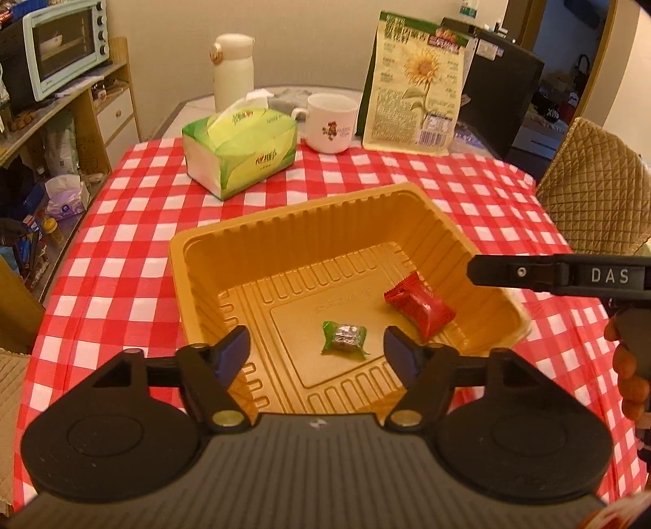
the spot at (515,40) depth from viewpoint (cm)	165
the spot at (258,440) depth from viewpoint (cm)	5
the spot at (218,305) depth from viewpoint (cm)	28
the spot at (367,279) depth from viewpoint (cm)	32
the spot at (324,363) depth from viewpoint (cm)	26
